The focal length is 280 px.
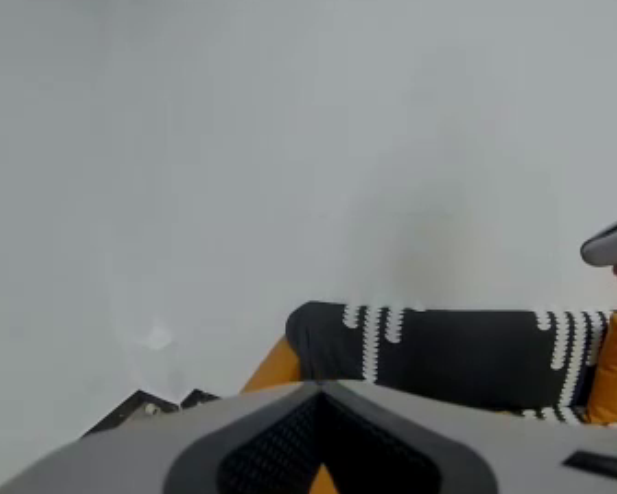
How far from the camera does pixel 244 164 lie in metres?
0.83

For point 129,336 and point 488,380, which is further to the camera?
point 129,336

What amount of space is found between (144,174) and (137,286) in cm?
46.7

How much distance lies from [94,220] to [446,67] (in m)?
1.34

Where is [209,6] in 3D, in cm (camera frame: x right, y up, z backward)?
(-33.4, 82.1, -73.3)

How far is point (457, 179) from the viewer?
693mm

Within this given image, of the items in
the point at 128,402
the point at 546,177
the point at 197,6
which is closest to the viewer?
the point at 546,177

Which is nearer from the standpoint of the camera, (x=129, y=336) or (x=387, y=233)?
(x=387, y=233)

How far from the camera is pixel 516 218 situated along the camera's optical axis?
0.67m

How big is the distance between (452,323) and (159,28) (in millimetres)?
1413

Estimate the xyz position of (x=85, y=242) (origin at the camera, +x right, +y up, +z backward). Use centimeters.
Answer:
(-82.1, 1.6, -85.5)

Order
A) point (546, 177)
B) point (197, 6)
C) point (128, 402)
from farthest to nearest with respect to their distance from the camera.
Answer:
point (128, 402)
point (197, 6)
point (546, 177)

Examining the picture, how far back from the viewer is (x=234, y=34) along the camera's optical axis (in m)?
0.74

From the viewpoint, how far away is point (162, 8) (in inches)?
30.06

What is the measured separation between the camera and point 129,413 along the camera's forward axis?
39.47 inches

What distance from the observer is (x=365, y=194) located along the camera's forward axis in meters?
0.76

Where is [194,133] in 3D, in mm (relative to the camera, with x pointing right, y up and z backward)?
(-380, 380, -844)

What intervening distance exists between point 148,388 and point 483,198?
58.96 inches

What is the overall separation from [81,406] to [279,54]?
1436 mm

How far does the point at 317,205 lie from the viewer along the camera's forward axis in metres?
0.80

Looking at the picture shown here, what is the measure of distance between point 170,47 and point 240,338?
108.4 centimetres

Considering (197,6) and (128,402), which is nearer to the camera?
(197,6)

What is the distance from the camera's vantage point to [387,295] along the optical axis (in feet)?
2.65
